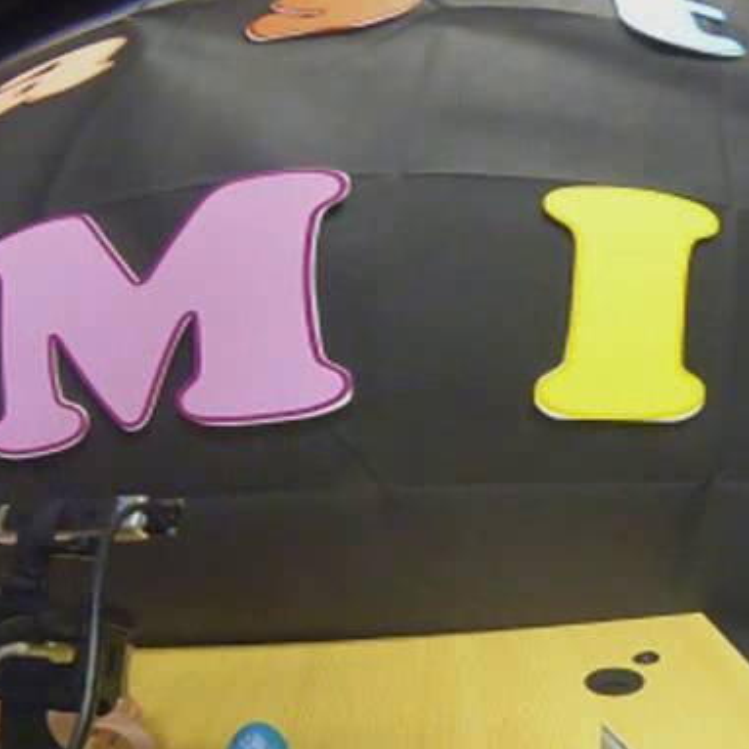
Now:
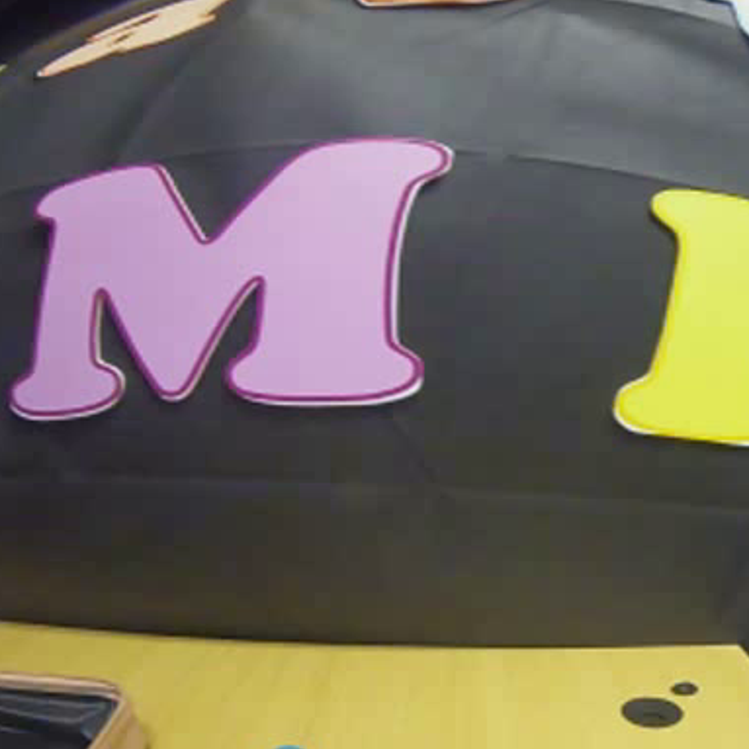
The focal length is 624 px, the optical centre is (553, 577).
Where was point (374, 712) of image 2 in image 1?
[350, 704]
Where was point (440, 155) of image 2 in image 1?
[339, 181]
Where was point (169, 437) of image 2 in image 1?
[135, 464]
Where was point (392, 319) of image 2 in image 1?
[317, 338]
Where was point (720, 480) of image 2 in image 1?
[654, 456]
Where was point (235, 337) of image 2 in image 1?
[180, 367]
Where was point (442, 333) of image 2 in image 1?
[365, 345]
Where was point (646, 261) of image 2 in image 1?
[546, 257]
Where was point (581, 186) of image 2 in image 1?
[476, 194]
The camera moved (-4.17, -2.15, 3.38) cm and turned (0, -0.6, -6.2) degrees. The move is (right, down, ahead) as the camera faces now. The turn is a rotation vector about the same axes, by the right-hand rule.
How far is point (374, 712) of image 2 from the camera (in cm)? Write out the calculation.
In image 1: (350, 704)
Lens distortion: too large to triangulate
Depth by eye: about 53.7 cm
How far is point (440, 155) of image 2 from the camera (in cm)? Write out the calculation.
In image 1: (339, 181)
Lens distortion: too large to triangulate
Depth by eye: about 39.8 cm
